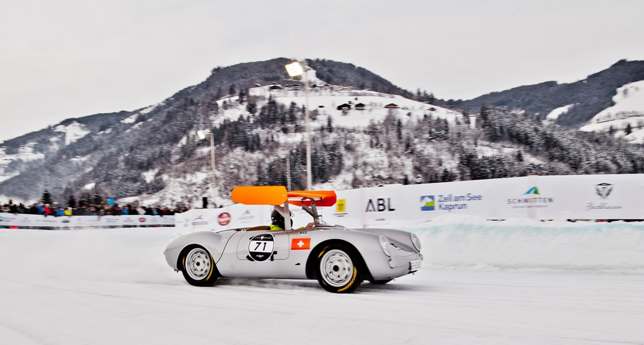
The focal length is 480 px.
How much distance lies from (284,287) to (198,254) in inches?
58.5

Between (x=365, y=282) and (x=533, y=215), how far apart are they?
199 inches

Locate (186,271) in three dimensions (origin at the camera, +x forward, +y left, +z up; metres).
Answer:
(7.57, 2.15, -1.57)

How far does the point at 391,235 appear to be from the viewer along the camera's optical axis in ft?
23.2

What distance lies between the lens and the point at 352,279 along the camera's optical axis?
248 inches

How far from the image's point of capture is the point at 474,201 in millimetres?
11547

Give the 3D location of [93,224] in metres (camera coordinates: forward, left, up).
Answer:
(29.98, 14.39, -3.27)

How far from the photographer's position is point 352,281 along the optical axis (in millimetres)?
6301

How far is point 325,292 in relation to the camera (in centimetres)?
646

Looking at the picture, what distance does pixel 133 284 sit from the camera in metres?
7.58

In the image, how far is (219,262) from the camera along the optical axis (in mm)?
7270

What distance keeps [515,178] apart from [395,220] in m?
3.32

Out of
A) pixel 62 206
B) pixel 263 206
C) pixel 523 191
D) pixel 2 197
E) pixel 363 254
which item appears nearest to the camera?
pixel 363 254

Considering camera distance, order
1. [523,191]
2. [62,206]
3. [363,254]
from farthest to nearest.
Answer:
[62,206]
[523,191]
[363,254]

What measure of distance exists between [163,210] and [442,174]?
52854mm

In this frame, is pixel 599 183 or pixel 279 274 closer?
pixel 279 274

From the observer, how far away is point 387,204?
43.8 ft

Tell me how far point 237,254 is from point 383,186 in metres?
7.21

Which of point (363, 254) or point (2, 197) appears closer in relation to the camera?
point (363, 254)

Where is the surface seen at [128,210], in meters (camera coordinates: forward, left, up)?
(32.41, 13.17, -2.59)

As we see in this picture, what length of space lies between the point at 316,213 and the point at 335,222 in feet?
21.7

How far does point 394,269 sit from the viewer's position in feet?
20.7

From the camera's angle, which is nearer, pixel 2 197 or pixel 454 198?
pixel 454 198
